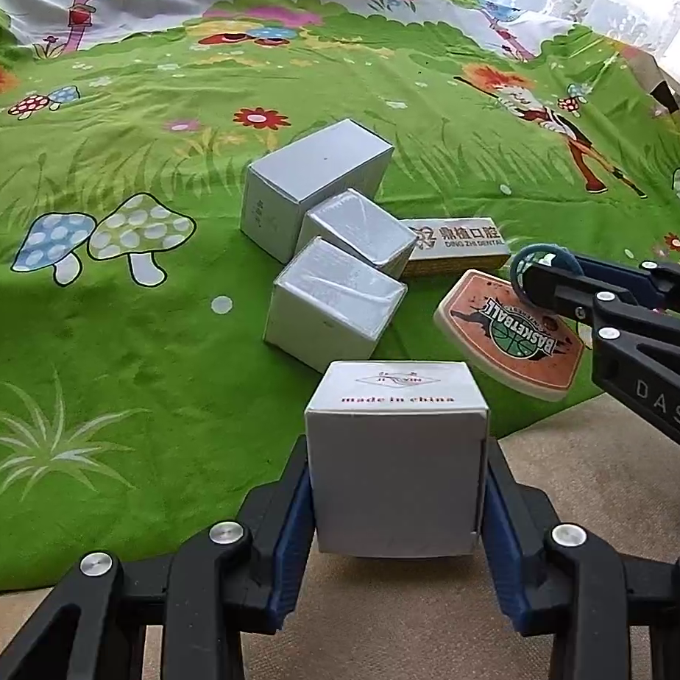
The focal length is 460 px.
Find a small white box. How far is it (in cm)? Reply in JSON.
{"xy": [397, 457], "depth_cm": 9.9}
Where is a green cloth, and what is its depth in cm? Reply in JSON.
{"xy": [35, 298], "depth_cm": 16.1}
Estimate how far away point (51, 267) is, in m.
0.172
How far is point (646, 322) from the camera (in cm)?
12.9
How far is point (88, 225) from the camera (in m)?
0.197
